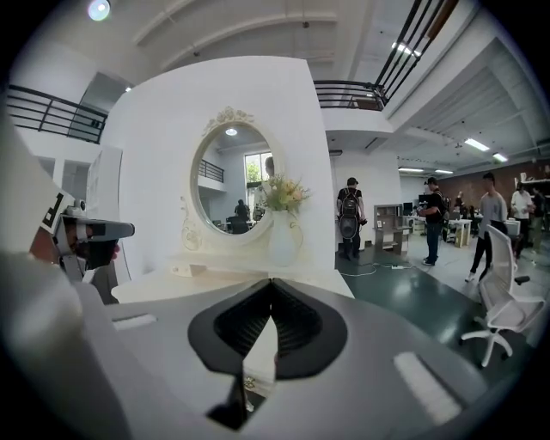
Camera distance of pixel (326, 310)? 6.4 centimetres
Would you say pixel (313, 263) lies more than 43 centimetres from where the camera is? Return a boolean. true
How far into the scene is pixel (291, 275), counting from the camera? 49.5 centimetres
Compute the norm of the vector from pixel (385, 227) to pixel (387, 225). 7.6 centimetres
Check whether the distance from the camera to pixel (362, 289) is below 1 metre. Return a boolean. false
